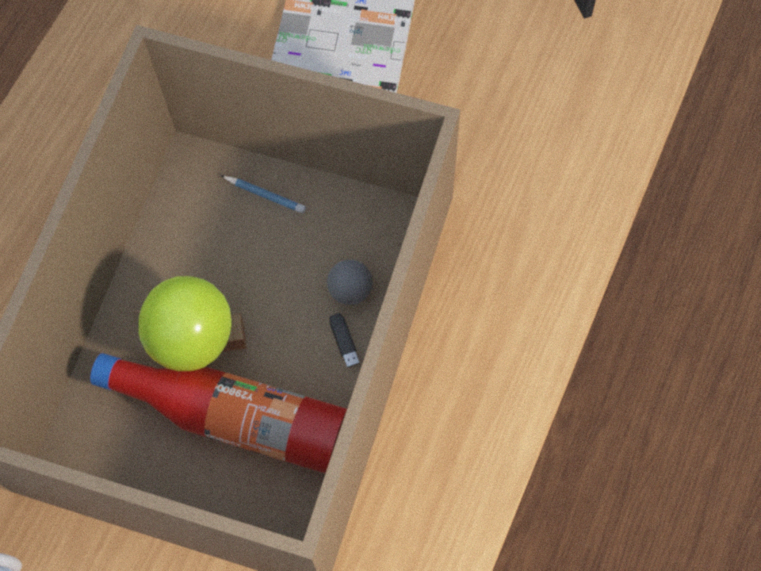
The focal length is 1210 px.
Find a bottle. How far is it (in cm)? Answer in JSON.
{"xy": [231, 409], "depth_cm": 105.1}
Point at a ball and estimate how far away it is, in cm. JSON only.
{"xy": [349, 281], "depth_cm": 111.4}
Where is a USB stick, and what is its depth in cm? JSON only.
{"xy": [343, 339], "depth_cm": 112.9}
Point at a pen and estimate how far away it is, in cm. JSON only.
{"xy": [266, 194], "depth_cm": 118.7}
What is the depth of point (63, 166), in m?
1.215
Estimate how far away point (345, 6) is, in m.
1.270
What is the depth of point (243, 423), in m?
1.050
